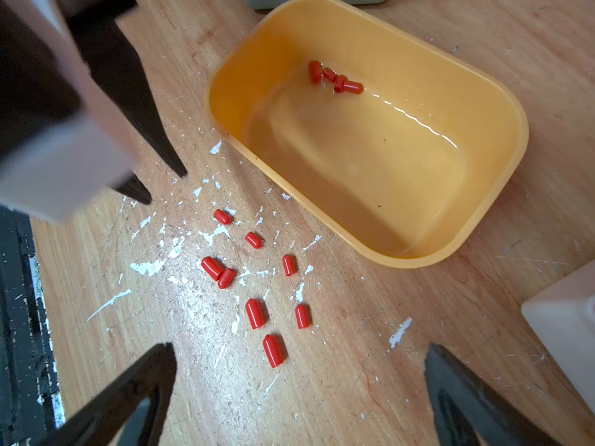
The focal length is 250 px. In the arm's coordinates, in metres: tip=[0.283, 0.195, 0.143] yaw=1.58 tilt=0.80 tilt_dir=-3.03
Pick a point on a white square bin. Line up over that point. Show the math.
White square bin: pixel (572, 320)
Going straight down, the gripper lands at: (321, 332)
Offset right in the image ≈ 0.153 m
Offset up in the image ≈ 0.013 m
Image right, in the arm's axes = (cos(yaw), sin(yaw)) = (cos(1.58), sin(1.58)) = (-0.009, 1.000)
Image up, in the arm's axes = (-sin(yaw), cos(yaw)) = (-1.000, -0.009)
Move = offset right × image right + offset up × image up = 0.153 × (-0.009, 1.000) + 0.013 × (-1.000, -0.009) = (-0.014, 0.153) m
Target = tip + move = (0.283, 0.195) + (-0.014, 0.153) = (0.269, 0.348) m
Distance to move = √((-0.014)² + 0.153²) = 0.154 m
Lined up to begin with (within 0.02 m)? 0.154 ≥ 0.02, so no
